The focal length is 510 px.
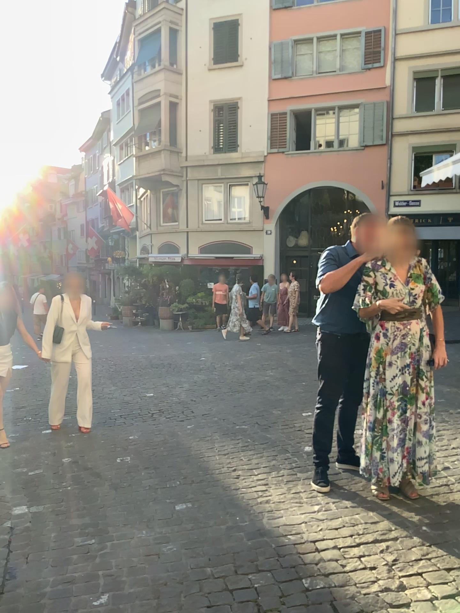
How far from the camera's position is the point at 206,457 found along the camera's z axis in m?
4.09

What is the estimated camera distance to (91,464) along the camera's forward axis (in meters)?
4.03

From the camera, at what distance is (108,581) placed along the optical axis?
93.7 inches

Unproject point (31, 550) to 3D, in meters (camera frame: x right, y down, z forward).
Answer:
(-1.05, 1.33, 2.70)

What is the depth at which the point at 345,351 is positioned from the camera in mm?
3469

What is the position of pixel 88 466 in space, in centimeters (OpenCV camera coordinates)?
(-110, 131, 398)

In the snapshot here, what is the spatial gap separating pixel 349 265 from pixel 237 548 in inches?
70.4

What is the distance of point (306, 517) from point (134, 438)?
216 centimetres

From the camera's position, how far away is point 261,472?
3734 millimetres

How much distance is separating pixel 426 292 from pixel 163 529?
214cm

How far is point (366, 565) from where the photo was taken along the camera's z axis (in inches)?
96.9

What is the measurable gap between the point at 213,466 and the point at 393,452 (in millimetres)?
1363

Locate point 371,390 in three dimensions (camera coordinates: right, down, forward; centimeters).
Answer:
(91, 58, 324)

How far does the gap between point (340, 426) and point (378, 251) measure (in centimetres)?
131

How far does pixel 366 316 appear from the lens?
327cm

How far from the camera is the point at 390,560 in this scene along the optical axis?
2.49 metres

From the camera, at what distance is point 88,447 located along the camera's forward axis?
14.7 feet
